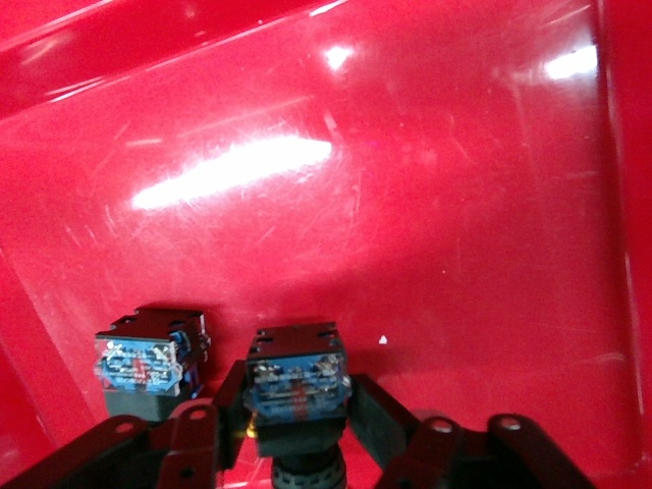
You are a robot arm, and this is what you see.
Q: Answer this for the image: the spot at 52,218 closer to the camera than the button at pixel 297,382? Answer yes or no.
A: No
